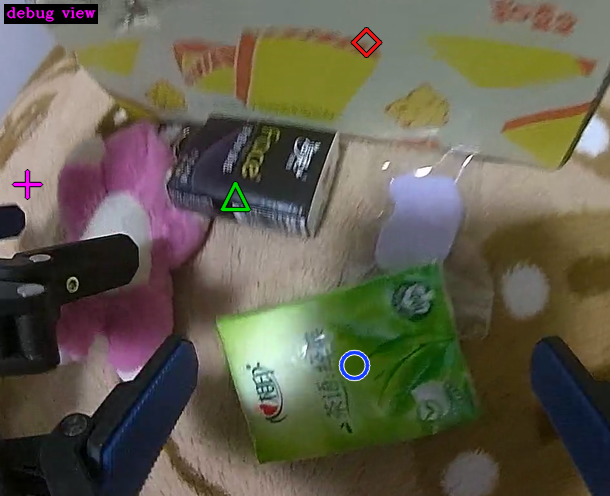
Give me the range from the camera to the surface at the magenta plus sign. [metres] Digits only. 0.251
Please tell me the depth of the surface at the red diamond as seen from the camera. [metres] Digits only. 0.114
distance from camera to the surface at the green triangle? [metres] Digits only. 0.154
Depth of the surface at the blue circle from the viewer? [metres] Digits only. 0.113
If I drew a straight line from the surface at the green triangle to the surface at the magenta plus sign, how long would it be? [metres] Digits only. 0.215
